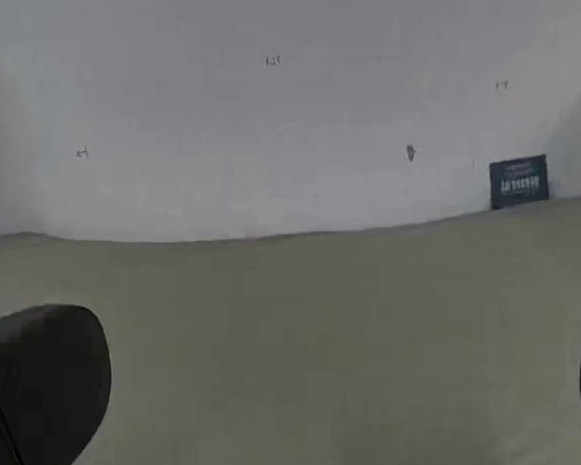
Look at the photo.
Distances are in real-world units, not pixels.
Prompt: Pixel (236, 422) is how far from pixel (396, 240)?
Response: 24.0 inches.

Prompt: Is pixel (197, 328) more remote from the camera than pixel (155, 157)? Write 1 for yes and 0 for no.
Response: 0

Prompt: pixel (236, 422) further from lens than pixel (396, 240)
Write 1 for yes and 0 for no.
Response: 0

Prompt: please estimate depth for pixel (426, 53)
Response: 38.2 inches.

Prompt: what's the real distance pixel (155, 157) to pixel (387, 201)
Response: 26.3 inches.

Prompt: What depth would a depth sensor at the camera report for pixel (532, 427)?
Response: 17.4 inches.

